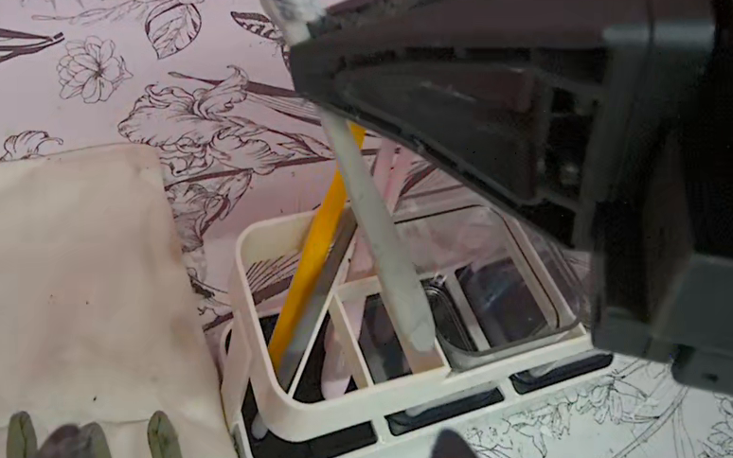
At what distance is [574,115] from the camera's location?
0.454 ft

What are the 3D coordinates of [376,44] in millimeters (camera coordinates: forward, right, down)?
(141, 1, -40)

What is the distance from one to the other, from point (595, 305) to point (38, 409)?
28.3cm

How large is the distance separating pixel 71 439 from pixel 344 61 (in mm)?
95

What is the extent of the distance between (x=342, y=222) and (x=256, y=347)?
0.065m

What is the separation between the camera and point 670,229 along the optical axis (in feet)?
0.401

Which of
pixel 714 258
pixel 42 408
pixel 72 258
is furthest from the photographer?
pixel 72 258

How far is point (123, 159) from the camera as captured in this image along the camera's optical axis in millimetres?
398

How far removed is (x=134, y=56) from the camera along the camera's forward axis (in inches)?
18.11

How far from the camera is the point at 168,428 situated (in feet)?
1.088

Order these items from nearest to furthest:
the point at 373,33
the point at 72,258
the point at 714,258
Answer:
1. the point at 714,258
2. the point at 373,33
3. the point at 72,258

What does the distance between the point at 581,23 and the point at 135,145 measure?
352 mm

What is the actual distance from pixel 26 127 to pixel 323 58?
1.111ft

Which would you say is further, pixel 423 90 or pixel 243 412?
pixel 243 412

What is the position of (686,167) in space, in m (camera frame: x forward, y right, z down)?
(0.118, 0.053, -0.011)

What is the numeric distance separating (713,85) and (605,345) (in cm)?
5.2

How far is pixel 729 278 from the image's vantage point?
0.368 feet

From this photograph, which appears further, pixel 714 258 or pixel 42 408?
pixel 42 408

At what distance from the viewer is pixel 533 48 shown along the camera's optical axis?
12.2 centimetres

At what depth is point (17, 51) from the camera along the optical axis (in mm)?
434

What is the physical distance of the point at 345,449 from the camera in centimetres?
35.4

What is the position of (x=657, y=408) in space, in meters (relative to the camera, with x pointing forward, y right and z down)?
(0.429, 0.163, 0.091)

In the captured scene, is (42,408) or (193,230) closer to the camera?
(42,408)
